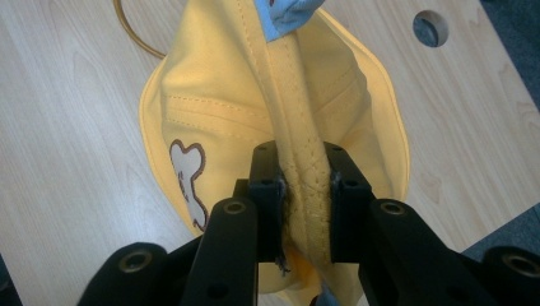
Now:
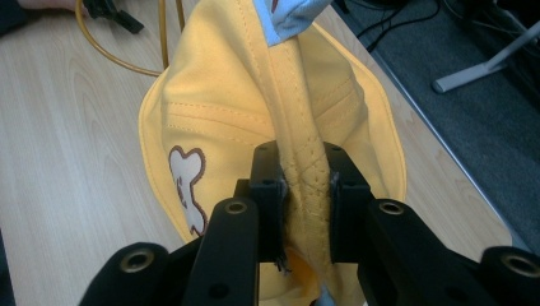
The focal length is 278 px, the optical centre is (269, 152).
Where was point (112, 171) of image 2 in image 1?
[85, 72]
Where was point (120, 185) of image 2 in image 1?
[97, 91]
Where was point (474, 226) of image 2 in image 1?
[527, 159]
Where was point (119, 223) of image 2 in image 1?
[100, 138]
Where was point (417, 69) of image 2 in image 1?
out of view
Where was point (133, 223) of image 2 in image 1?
[118, 139]
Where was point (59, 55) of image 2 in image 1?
out of view
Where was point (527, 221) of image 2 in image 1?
out of view
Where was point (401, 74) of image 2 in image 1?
out of view
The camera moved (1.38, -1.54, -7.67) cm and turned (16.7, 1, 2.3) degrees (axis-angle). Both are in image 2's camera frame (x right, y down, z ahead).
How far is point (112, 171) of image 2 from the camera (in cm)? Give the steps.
Match in image 1: (85, 72)
Lens distortion: small
With the camera's turn undone = (85, 72) rotated by (-16.7, -1, -2.3) degrees = (83, 162)
Disparity in x = 83 - 112 = -29 px
Pixels from centre = 83 - 269 = -186 px
Depth = (focal length · move right - pixels from centre · move ahead) / disparity = (278 · 1.38 - (-186) · (-7.67)) / (-29) = (383.64 - 1426.62) / (-29) = -1042.98 / (-29) = 36.0 cm
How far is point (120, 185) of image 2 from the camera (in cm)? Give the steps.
Match in image 1: (97, 91)
Lens distortion: small
With the camera's turn undone = (97, 91) rotated by (-16.7, -1, -2.3) degrees = (93, 180)
Disparity in x = 93 - 120 = -27 px
Pixels from centre = 93 - 269 = -176 px
Depth = (focal length · move right - pixels from centre · move ahead) / disparity = (278 · 1.38 - (-176) · (-7.67)) / (-27) = (383.64 - 1349.92) / (-27) = -966.28 / (-27) = 35.8 cm
